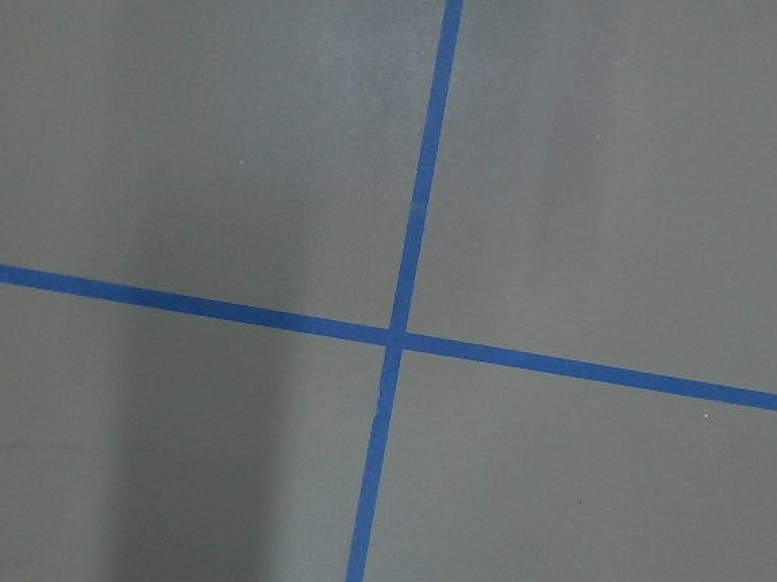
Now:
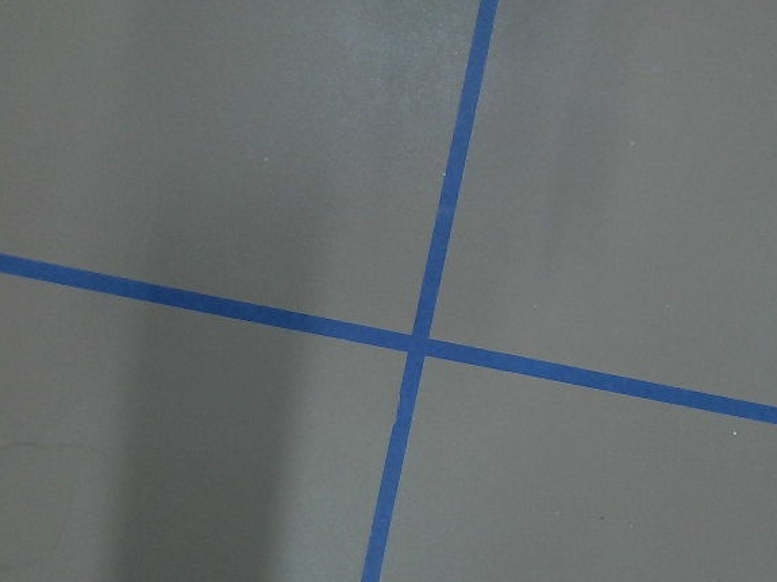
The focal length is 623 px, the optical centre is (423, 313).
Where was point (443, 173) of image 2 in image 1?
[415, 171]
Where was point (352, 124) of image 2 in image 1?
[324, 126]
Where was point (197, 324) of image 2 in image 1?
[180, 325]
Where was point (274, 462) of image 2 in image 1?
[259, 457]
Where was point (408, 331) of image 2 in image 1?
[386, 325]
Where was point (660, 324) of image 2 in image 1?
[631, 312]
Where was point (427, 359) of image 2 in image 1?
[405, 353]
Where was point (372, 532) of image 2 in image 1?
[356, 523]
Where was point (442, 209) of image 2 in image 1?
[415, 206]
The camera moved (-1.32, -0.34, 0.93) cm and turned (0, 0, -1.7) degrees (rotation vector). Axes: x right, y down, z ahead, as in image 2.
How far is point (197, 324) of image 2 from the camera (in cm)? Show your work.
Same point in image 1: (180, 325)
Lens distortion: small
Corrected for the turn = (180, 325) rotated by (0, 0, 1.7) degrees = (180, 318)
Shift in x = 180 - 197 = -17 px
Pixels from centre = 180 - 423 = -243 px
Depth = (focal length * move right - pixels from centre * move ahead) / shift = (623 * (-1.32) - (-243) * 0.93) / (-17) = (-822.36 - (-225.99)) / (-17) = -596.37 / (-17) = 35.1 cm
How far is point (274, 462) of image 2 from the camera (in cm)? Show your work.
Same point in image 1: (259, 457)
Lens distortion: small
Corrected for the turn = (259, 457) rotated by (0, 0, 1.7) degrees = (255, 452)
Shift in x = 255 - 274 = -19 px
Pixels from centre = 255 - 423 = -168 px
Depth = (focal length * move right - pixels from centre * move ahead) / shift = (623 * (-1.32) - (-168) * 0.93) / (-19) = (-822.36 - (-156.24)) / (-19) = -666.12 / (-19) = 35.1 cm
